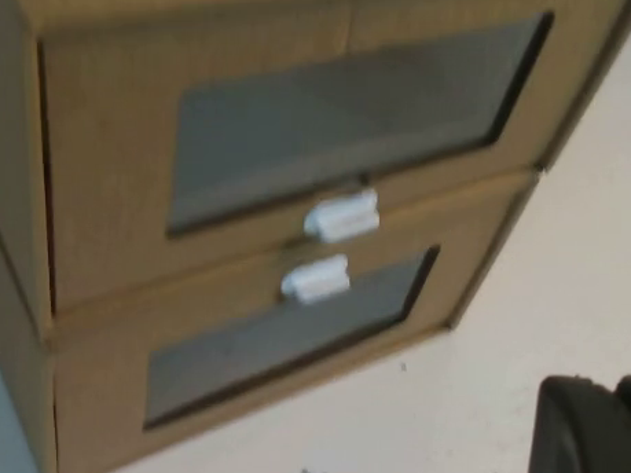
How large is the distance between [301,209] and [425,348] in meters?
0.218

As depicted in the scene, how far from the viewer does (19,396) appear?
0.424 m

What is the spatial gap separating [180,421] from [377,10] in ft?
0.846

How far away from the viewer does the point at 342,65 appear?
12.77 inches

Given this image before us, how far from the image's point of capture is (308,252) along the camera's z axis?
0.396m

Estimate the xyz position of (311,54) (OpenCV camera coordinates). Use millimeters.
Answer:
(-1, -64, 296)

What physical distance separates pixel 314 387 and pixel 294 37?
0.281 metres

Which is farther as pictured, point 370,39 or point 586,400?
point 370,39

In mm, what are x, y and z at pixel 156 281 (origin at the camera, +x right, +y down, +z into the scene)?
(-66, 19, 345)

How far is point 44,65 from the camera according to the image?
0.784ft

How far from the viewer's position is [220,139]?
31.6 cm

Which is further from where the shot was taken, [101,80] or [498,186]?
[498,186]

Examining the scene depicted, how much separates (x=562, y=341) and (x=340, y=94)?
1.049 ft

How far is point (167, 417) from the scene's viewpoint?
1.475 feet

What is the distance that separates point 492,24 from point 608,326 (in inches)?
12.96

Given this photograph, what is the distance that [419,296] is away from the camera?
1.663ft

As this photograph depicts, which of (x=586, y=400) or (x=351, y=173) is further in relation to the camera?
(x=351, y=173)

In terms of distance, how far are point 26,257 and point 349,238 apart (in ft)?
0.504

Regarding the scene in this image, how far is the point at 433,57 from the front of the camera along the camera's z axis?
0.350m

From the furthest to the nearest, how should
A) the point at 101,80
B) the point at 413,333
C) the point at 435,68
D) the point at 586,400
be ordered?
1. the point at 413,333
2. the point at 435,68
3. the point at 101,80
4. the point at 586,400

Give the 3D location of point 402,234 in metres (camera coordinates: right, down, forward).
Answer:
(0.045, -0.001, 0.435)

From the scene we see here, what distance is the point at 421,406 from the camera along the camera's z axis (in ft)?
1.711

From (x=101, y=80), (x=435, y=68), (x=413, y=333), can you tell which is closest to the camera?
(x=101, y=80)
